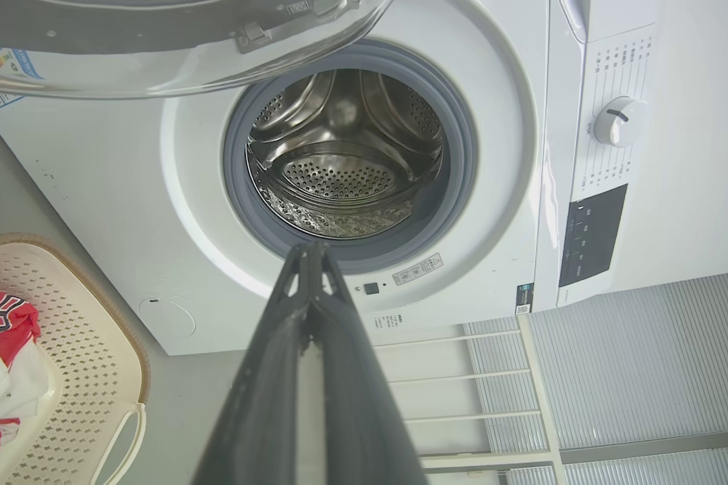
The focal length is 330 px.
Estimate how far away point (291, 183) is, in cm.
87.5
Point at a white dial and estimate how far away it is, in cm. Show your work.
Location: (622, 120)
Endpoints: (615, 145), (627, 97)
Span in the image = √((627 − 615)² + (145 − 97)²) = 49 px
Actual span ≈ 5.6 cm
Depth = focal length × actual span ÷ span in the image = 330 × 5.6 ÷ 49 = 37.7 cm
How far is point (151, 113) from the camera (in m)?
0.418
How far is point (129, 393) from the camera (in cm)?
46.9
